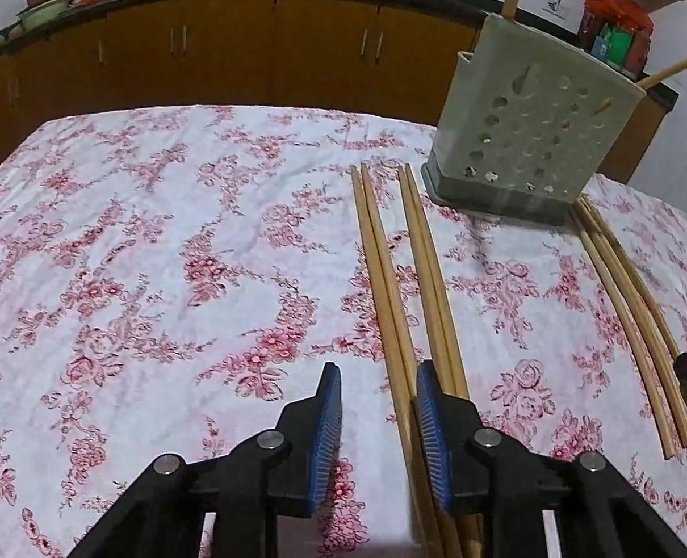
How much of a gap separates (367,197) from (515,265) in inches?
4.40

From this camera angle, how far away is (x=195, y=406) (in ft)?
0.431

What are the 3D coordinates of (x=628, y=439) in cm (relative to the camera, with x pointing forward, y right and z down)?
(13.3, 15.8, 9.2)

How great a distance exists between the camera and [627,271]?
0.233m

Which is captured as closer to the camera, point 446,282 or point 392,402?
point 392,402

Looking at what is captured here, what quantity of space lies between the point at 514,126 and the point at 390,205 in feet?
0.338

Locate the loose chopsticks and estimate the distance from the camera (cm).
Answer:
(431, 279), 19.1 cm

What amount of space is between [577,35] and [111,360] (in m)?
2.317

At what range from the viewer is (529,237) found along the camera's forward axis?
0.790 ft

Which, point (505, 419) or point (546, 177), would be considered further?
point (546, 177)

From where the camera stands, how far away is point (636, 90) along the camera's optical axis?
15.3cm

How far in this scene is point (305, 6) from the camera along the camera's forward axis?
98.1 cm

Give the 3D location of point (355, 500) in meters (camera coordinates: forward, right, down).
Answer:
(0.114, 0.002, 0.084)

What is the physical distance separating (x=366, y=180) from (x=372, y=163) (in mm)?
28

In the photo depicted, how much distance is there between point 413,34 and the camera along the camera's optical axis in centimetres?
106.0

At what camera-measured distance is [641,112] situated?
1.122 meters

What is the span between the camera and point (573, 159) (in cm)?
21.1
